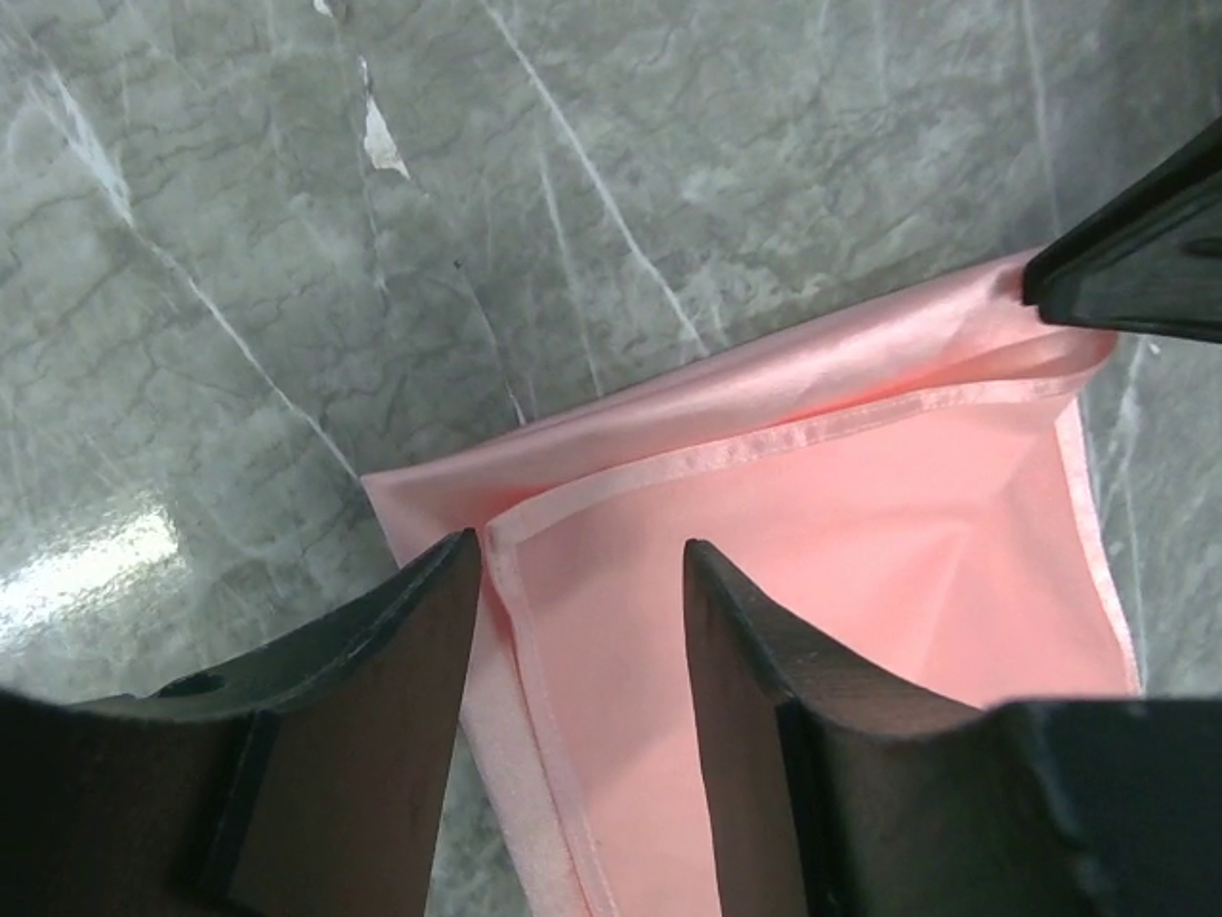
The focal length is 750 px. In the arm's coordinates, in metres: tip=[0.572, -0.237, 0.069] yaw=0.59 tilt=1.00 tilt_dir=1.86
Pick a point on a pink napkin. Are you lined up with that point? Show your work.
Pink napkin: at (881, 457)
Spot straight below the gripper: (518, 541)
Gap right in the picture ≈ 0.115 m
Gap up in the picture ≈ 0.024 m
Picture right, in the arm's axes = (cos(yaw), sin(yaw)) = (cos(0.59), sin(0.59)) = (0.831, 0.556)
Picture up, in the arm's axes = (-sin(yaw), cos(yaw)) = (-0.556, 0.831)
Move = gap right × picture right + gap up × picture up = 0.115 × (0.831, 0.556) + 0.024 × (-0.556, 0.831) = (0.082, 0.084) m
Goal = tip + move = (0.572, -0.237) + (0.082, 0.084) = (0.654, -0.153) m
Length of the move = √(0.082² + 0.084²) = 0.117 m
Lined up (within 0.02 m)? 0.117 ≥ 0.02, so no
